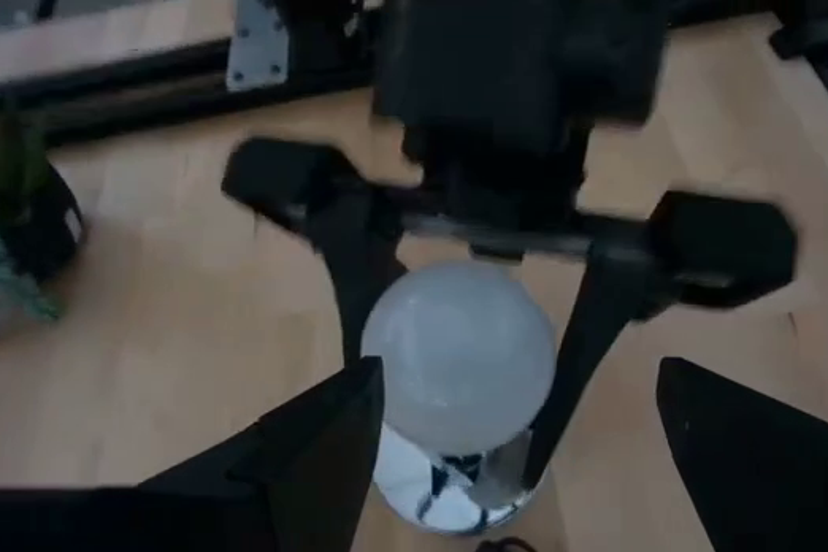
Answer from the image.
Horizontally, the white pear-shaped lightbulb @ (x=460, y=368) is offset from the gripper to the left.
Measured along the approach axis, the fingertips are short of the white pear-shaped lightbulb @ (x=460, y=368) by 2.5 cm.
